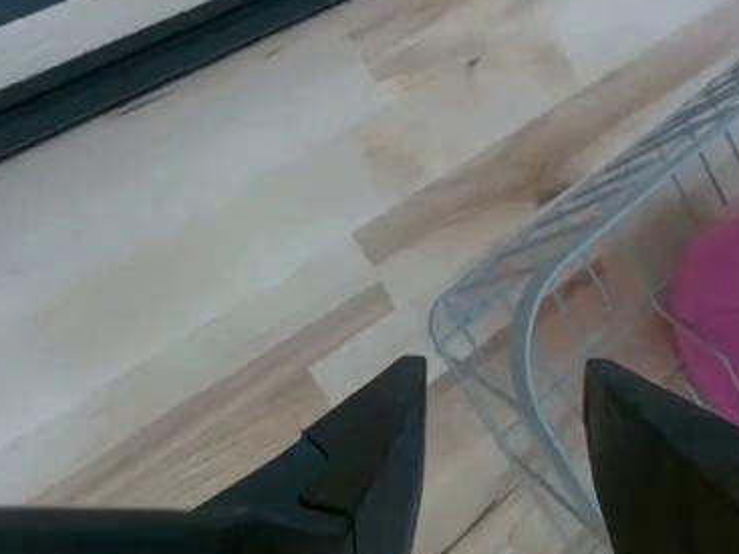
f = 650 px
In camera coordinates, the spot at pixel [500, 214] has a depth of 34.9 centimeters.
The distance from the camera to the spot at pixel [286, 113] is 31.0 centimeters.
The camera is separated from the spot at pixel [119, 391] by 29.1 centimeters.
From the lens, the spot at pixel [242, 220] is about 30.5 centimeters away.
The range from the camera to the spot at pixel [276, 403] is 31.2 centimeters.
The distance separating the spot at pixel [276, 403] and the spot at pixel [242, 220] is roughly 8.6 centimeters.
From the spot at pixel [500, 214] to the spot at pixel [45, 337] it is 22.1 centimeters.
